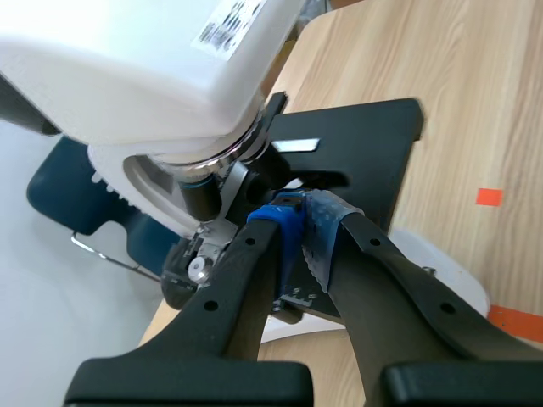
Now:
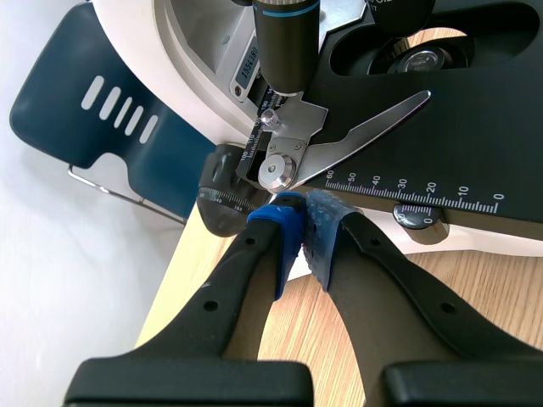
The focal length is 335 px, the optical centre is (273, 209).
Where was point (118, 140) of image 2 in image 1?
[121, 210]
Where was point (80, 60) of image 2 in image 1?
hidden
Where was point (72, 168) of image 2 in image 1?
[76, 234]
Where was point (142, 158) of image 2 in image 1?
[140, 228]
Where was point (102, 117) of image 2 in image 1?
[108, 190]
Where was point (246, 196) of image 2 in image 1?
hidden
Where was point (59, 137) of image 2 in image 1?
[67, 207]
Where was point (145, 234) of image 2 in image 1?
[137, 300]
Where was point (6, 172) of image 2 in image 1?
[14, 237]
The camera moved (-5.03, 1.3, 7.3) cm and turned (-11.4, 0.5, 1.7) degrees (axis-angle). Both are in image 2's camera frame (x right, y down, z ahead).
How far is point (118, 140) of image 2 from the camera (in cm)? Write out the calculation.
Match in image 1: (121, 210)
Lens distortion: small
Corrected for the turn = (121, 210) rotated by (11.4, -0.5, -1.7) degrees = (114, 147)
Disparity in y = 147 − 140 = 7 px, too small to triangulate
Estimated depth ≈ 108.7 cm
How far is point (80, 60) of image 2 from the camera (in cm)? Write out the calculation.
Match in image 1: hidden, so can't triangulate
Estimated depth ≈ 92.9 cm
